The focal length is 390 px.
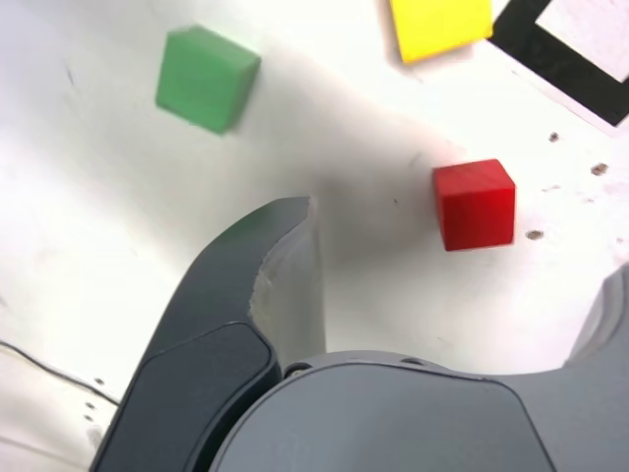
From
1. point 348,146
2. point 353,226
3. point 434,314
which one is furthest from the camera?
point 434,314

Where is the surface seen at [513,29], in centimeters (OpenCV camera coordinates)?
(10.8, -11.0, 20.2)

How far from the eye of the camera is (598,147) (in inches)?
9.06

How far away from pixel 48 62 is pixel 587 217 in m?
0.367

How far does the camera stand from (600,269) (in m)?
0.277

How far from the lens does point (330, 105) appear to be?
0.774 feet

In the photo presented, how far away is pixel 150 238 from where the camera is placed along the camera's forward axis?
1.020 feet

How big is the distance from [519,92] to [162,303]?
32.3 cm

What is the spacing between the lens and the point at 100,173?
0.283 m

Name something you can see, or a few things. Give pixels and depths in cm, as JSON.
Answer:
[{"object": "yellow cube", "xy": [440, 28], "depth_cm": 17.2}, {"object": "red cube", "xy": [474, 205], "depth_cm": 21.8}, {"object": "green cube", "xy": [206, 78], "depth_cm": 19.6}]

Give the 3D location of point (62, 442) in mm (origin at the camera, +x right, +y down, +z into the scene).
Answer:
(-350, 290, 534)

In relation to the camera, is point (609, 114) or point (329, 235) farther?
point (329, 235)

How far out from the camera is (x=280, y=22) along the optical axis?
214 mm

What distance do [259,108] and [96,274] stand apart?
220 mm

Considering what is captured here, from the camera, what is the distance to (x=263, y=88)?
0.235 meters

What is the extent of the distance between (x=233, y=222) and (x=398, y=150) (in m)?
0.132

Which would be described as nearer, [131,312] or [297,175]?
[297,175]

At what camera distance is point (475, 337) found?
0.328 metres
